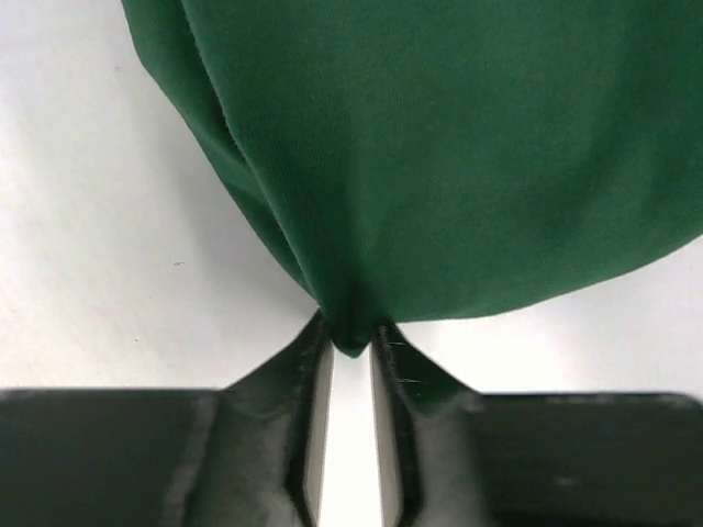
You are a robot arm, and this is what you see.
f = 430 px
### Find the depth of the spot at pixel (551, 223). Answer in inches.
4.6 inches

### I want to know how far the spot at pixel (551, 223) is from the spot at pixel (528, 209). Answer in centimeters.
0.8 centimeters

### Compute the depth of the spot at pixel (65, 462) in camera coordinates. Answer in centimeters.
3.2 centimeters

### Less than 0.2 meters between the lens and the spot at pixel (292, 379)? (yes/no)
Yes

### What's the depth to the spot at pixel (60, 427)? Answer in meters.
0.034 meters

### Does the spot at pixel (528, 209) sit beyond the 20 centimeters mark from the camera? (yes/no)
No

